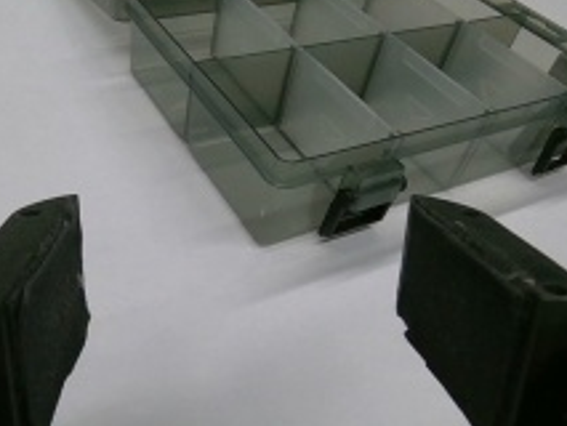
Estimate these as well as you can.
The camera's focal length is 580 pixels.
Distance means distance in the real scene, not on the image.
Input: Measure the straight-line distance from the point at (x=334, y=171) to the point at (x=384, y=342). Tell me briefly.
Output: 0.059 meters or so.
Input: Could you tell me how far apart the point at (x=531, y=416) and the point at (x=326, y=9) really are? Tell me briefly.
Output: About 0.248 meters, straight-line.
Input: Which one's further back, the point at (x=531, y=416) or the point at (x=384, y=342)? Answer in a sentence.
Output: The point at (x=384, y=342) is the farther one.
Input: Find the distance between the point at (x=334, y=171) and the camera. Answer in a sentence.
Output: It's roughly 0.199 meters from the lens.
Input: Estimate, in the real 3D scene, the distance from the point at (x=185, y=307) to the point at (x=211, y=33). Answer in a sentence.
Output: I'd say 0.159 meters.
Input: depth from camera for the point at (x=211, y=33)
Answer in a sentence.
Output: The depth is 0.290 meters.
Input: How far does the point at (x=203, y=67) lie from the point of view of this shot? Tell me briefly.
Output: Estimated at 0.221 meters.
